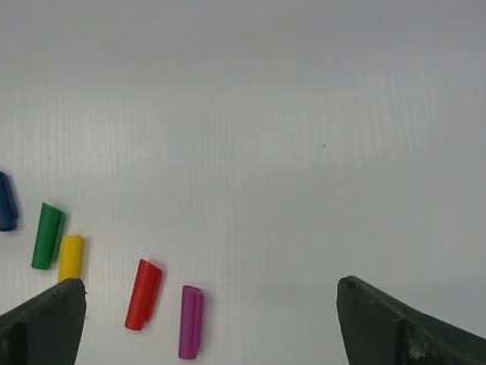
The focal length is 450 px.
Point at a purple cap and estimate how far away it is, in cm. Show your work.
Position in the image: (191, 309)
Edges: (189, 359), (193, 287)
Size in the image = √((193 - 189)² + (359 - 287)²) = 72 px
Real size ≈ 4.2 cm
Depth = focal length × real size / size in the image = 450 × 4.2 / 72 = 26.2 cm
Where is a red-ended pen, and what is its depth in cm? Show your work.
Position in the image: (145, 289)
Edges: (136, 329), (152, 264)
Size in the image = √((152 - 136)² + (329 - 264)²) = 67 px
Real size ≈ 3.9 cm
Depth = focal length × real size / size in the image = 450 × 3.9 / 67 = 26.2 cm
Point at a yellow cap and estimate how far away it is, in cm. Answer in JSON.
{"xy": [73, 243], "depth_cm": 27.3}
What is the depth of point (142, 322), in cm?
26.4
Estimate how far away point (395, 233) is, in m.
0.25
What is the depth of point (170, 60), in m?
0.28
